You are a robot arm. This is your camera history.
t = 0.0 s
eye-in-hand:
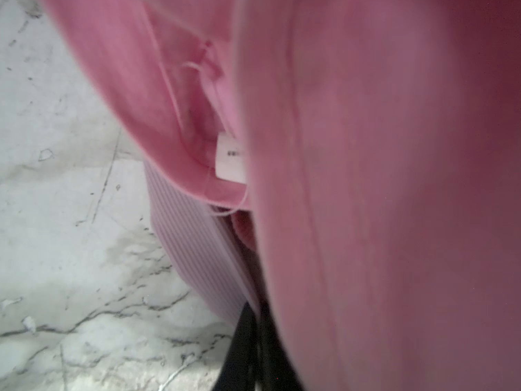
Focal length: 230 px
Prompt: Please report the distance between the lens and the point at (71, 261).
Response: 10.2 centimeters.

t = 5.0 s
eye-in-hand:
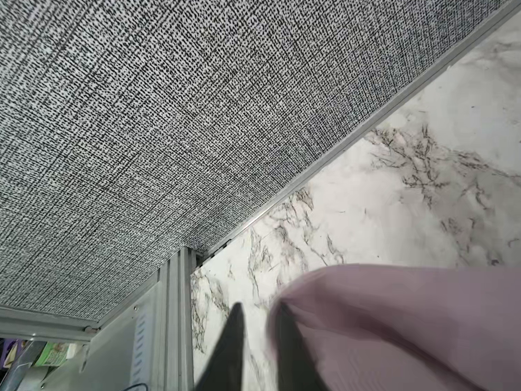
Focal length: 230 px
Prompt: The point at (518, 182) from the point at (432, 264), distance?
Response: 9.1 centimeters.

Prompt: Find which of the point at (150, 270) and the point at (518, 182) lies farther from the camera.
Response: The point at (150, 270).

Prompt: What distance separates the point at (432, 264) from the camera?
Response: 20.0 centimeters.

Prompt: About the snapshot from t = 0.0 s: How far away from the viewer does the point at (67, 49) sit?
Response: 10.3 centimeters.

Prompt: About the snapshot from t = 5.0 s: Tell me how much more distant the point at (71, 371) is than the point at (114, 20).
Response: 28.4 centimeters.

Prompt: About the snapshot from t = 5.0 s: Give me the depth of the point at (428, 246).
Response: 20.7 centimeters.

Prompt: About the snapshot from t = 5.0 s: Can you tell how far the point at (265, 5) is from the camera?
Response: 24.3 centimeters.

